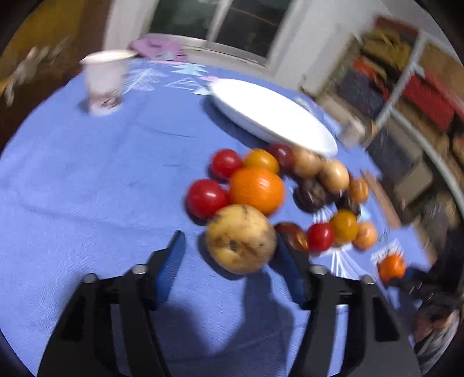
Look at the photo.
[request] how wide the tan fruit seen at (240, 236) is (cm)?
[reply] 4.4 cm
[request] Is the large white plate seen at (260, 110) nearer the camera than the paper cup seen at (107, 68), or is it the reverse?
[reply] The paper cup
